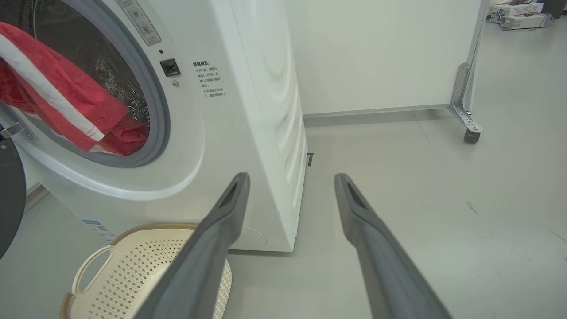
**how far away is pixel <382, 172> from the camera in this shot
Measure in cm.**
67 centimeters

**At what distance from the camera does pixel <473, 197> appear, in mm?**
540 millimeters

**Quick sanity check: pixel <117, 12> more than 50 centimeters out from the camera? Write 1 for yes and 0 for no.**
0

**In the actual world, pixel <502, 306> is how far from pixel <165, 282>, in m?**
0.57 meters

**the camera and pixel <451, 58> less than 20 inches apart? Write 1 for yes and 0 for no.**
0

